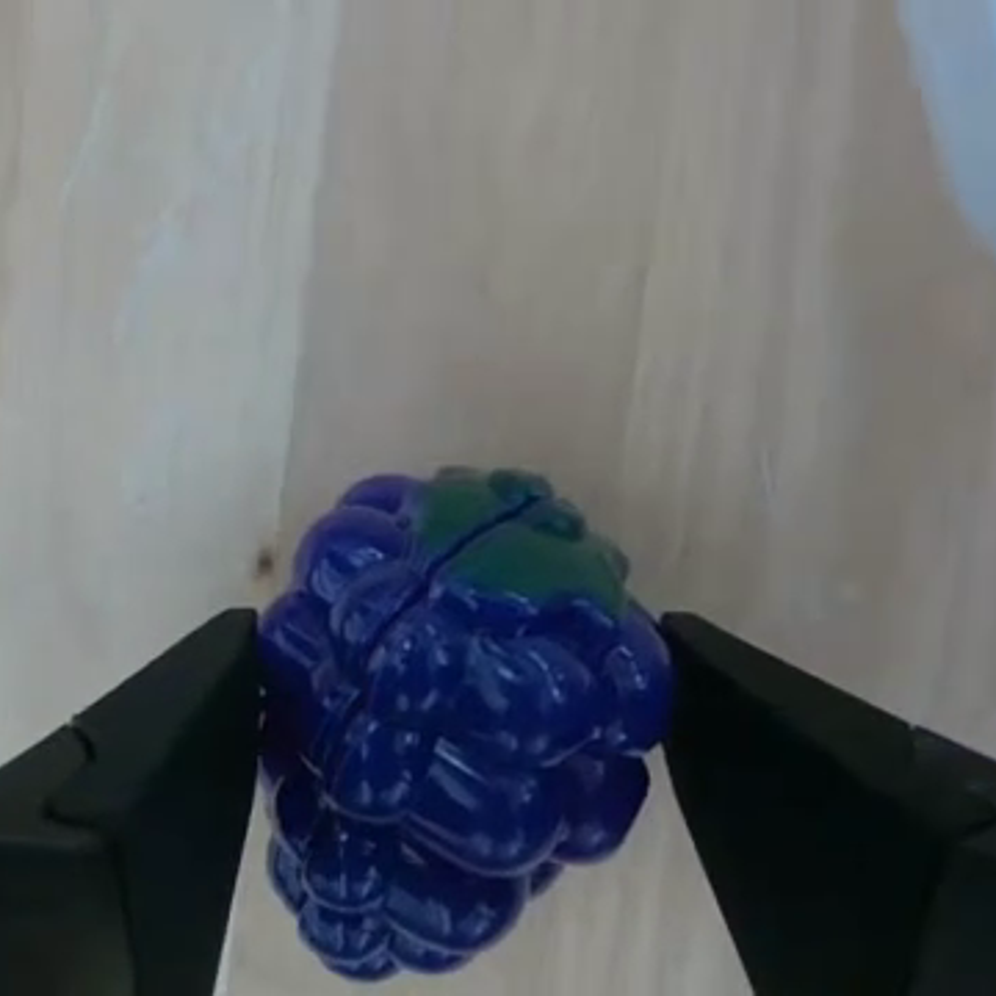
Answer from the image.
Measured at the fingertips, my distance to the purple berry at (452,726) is 0.9 in.
